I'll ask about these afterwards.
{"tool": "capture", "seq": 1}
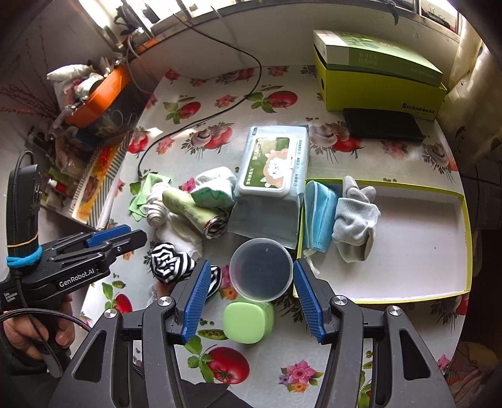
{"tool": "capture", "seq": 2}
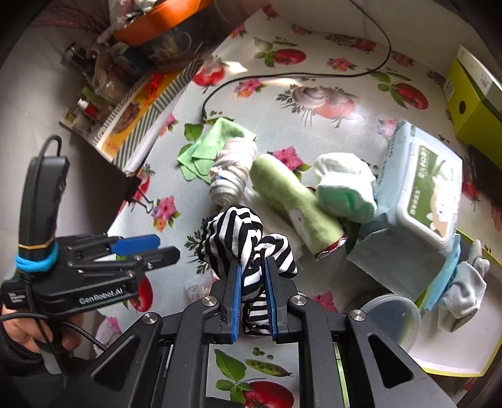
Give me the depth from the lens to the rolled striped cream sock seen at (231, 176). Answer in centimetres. 19.8 cm.
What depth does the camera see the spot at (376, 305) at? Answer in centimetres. 11.3 cm.
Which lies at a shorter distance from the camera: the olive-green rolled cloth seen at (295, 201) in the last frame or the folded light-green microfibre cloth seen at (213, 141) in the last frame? The olive-green rolled cloth.
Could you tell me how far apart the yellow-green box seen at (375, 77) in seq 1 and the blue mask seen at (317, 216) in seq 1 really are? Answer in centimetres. 27.3 cm.
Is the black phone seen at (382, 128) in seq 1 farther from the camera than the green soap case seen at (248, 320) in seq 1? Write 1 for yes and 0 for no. 1
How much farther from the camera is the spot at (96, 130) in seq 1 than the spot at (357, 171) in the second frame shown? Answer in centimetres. 34.6 cm.
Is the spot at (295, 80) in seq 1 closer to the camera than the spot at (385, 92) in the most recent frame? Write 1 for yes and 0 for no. 0
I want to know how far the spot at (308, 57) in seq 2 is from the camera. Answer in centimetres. 27.5 cm.
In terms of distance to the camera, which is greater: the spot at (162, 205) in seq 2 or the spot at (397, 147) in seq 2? The spot at (162, 205) in seq 2.
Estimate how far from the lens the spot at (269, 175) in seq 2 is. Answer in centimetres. 17.5 cm.
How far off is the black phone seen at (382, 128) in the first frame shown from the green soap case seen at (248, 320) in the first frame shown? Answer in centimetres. 37.2 cm.
